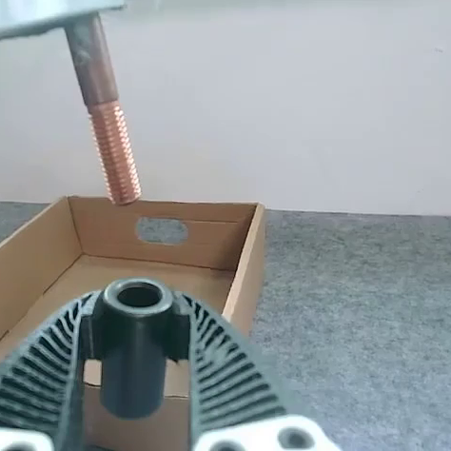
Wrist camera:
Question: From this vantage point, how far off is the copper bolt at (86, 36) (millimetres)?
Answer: The estimated depth of the copper bolt at (86, 36) from the camera is 90 mm.

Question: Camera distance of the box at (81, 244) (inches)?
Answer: The z-distance from the camera to the box at (81, 244) is 16.2 in.

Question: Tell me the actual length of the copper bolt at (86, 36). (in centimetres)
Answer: A ruler laid along the copper bolt at (86, 36) would read about 4.6 cm.

